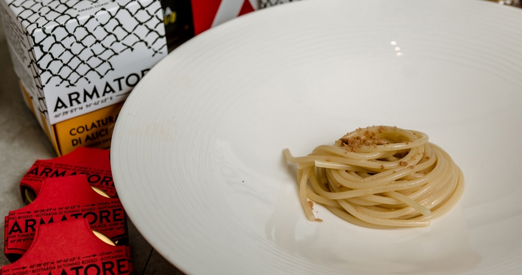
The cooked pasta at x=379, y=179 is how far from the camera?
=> 39.5 centimetres
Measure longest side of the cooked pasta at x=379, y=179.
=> 9.4 centimetres
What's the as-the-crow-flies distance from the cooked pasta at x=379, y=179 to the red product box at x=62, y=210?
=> 17.6 centimetres
